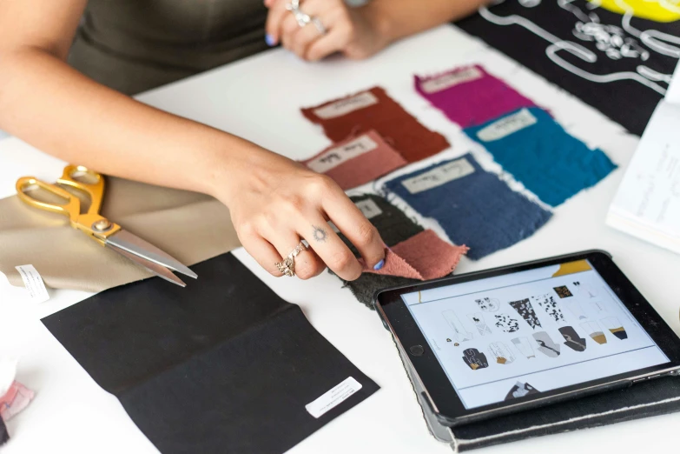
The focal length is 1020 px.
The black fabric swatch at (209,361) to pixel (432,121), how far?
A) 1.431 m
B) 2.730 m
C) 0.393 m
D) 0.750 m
C)
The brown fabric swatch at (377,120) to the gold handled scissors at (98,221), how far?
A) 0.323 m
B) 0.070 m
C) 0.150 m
A)
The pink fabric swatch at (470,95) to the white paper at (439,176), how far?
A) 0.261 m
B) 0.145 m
B)
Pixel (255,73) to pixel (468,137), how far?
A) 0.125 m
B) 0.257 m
B)
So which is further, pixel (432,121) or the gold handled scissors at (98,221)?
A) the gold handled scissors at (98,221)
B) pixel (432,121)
B)
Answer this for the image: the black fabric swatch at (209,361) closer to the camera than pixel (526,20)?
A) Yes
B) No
A)
